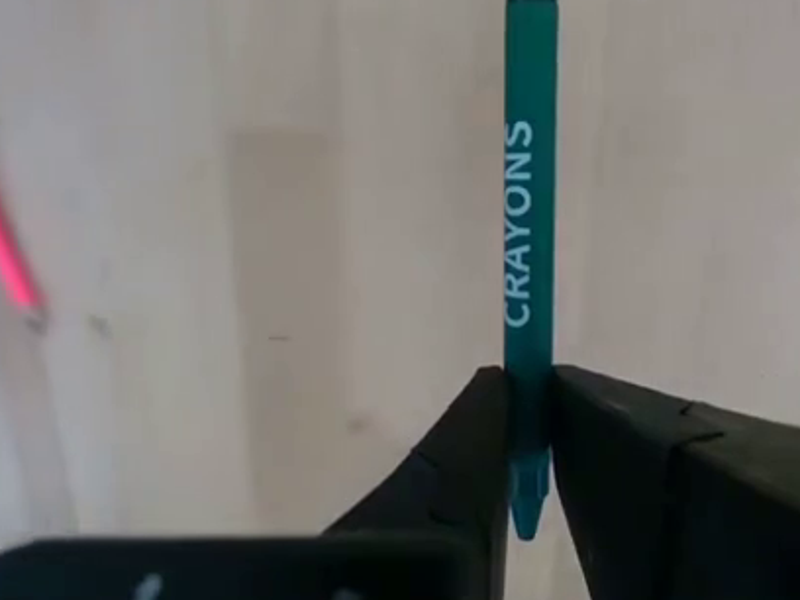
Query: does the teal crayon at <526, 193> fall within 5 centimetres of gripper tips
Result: Yes
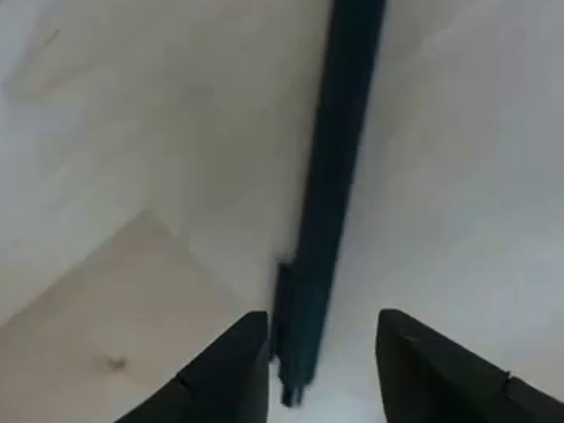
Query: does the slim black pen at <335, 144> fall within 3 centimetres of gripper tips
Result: No
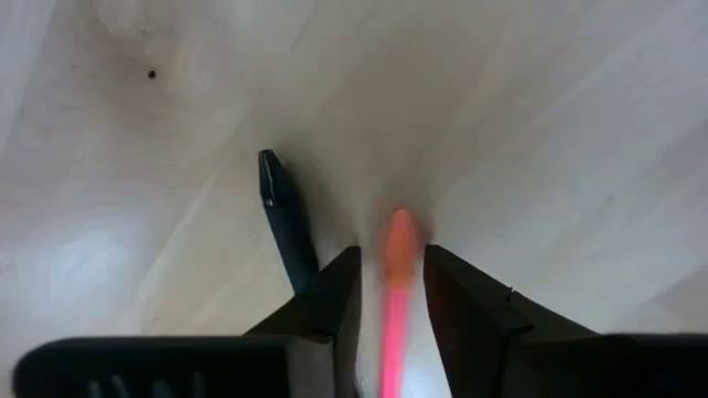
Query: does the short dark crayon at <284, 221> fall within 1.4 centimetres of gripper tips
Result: No
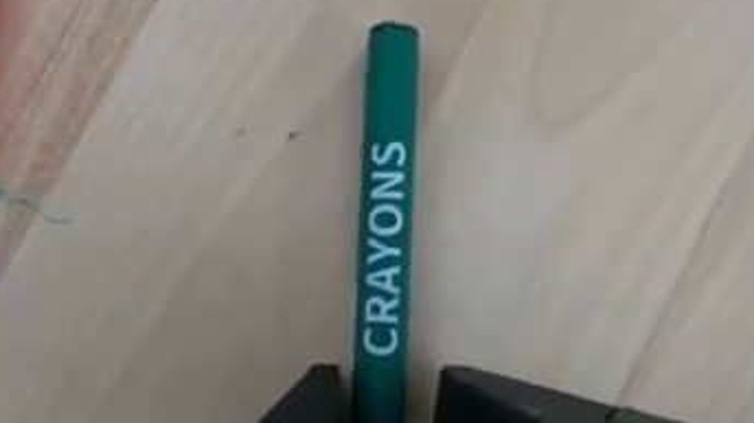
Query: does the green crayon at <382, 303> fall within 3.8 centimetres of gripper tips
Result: Yes
